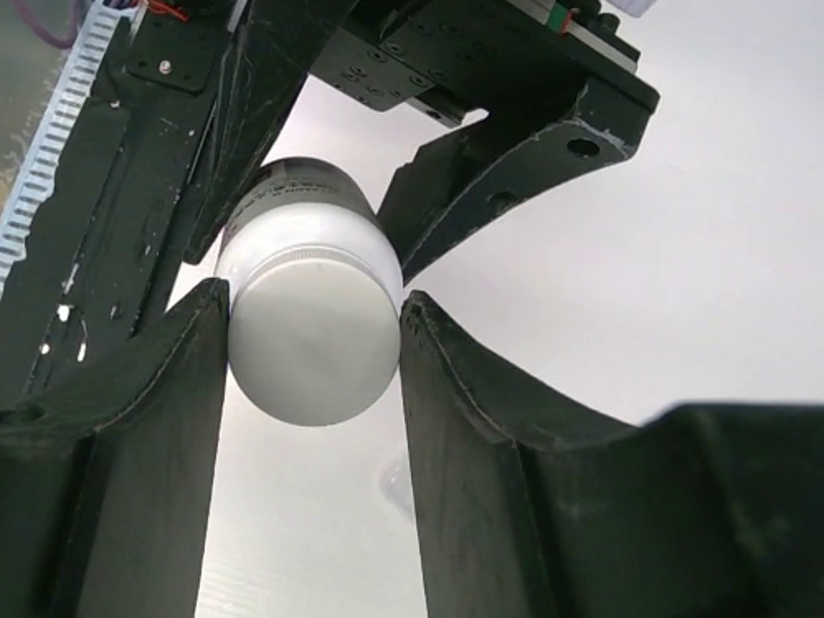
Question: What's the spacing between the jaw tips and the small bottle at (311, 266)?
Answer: 1.2 cm

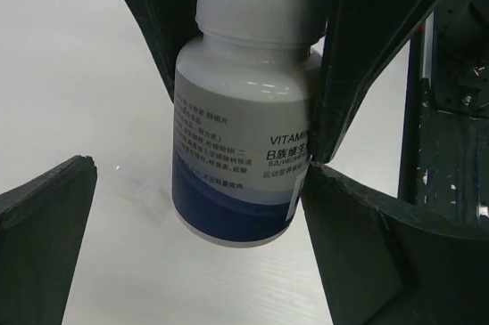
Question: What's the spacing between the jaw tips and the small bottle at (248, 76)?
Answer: 6.4 cm

